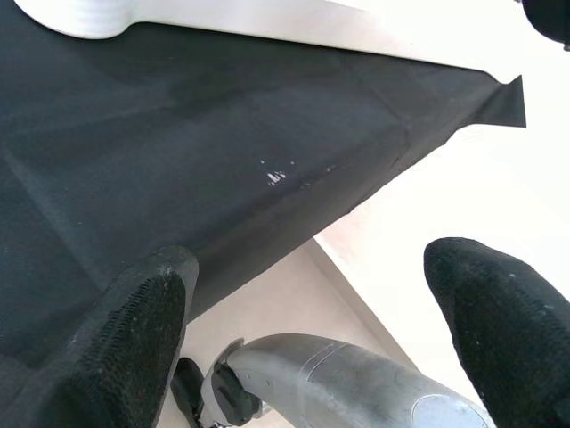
Give me the range from the camera to pixel (233, 151). A rough figure will do.
21 cm
What distance separates pixel (200, 172) from the camera? A rough figure will do.
19 cm
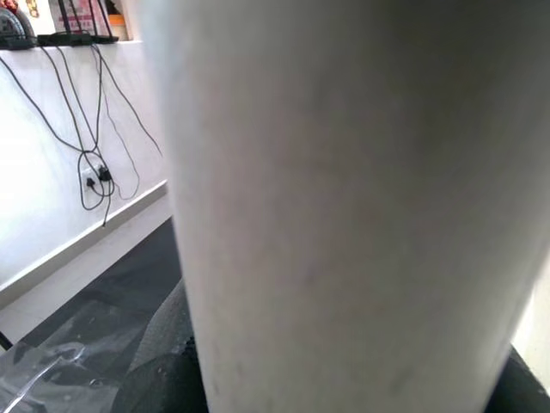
Give me the range from the camera to pixel (510, 383). A rough figure will do.
6 cm
What distance separates pixel (456, 376) from the camera? A rough figure will do.
6 cm
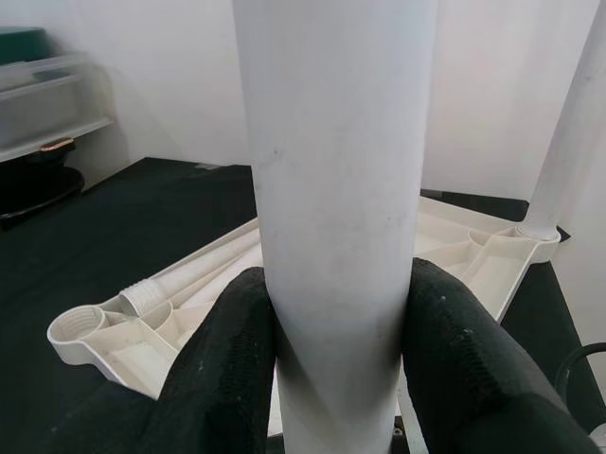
Give me the range from the camera to pixel (387, 342). A rough figure will do.
8 cm
What distance separates pixel (544, 207) from the camera? A rough figure will do.
51 cm
